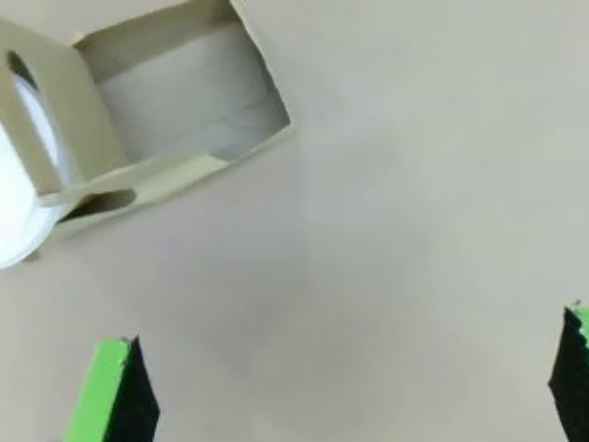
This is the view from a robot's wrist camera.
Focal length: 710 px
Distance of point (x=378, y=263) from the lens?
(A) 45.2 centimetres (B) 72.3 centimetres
A
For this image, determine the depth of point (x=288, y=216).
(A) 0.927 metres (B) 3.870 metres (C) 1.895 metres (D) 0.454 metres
D
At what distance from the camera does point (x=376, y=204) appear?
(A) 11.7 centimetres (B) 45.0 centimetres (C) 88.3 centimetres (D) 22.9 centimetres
B
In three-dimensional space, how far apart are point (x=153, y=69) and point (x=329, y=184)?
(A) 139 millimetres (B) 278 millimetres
A
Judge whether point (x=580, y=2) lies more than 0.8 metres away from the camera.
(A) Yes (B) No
B
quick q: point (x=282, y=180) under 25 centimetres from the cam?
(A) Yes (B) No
B
